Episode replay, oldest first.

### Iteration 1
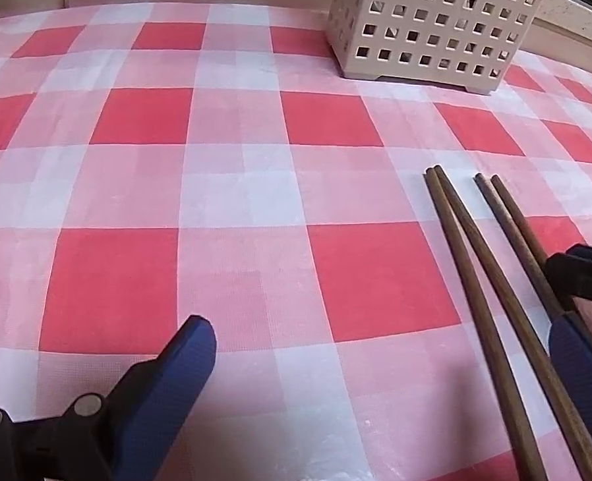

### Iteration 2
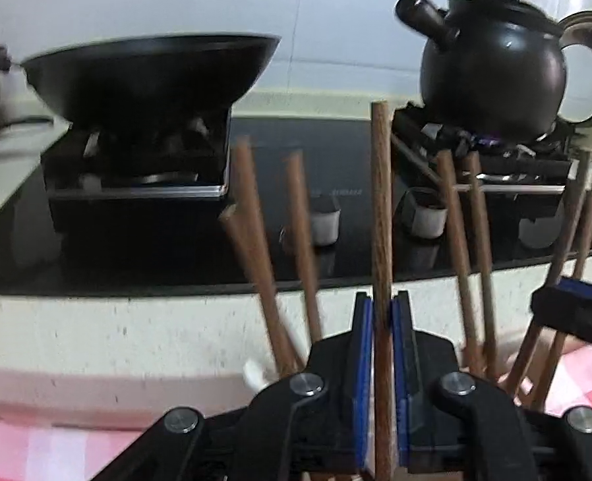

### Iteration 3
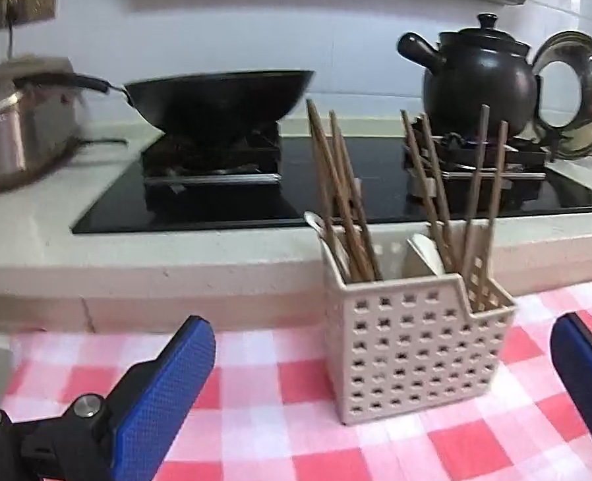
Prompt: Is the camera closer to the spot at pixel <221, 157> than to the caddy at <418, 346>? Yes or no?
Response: no

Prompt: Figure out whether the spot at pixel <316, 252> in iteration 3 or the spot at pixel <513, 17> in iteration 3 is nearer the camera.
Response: the spot at pixel <316, 252> in iteration 3

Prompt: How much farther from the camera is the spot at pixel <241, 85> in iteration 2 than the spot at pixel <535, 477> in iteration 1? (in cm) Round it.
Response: 29 cm

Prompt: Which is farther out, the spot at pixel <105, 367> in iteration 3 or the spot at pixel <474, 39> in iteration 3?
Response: the spot at pixel <474, 39> in iteration 3

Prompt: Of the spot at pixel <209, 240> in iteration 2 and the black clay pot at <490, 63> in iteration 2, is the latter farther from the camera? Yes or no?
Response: yes

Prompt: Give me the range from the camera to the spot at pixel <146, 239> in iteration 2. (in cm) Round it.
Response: 35 cm

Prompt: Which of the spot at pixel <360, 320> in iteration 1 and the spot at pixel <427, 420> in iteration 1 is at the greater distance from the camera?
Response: the spot at pixel <360, 320> in iteration 1

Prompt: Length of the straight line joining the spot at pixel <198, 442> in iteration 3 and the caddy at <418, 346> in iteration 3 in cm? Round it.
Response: 20 cm

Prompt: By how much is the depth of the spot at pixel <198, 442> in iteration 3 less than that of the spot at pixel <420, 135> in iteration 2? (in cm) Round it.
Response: 21 cm

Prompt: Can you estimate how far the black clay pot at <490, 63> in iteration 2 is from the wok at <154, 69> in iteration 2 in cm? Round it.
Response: 37 cm

